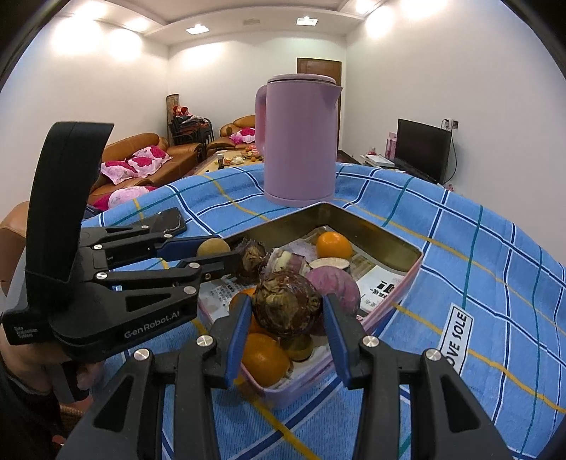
Of the pink kettle and the rough dark purple-brown fruit at <286, 302>, the camera is closer to the rough dark purple-brown fruit.
The rough dark purple-brown fruit at <286, 302> has a width of 39 mm.
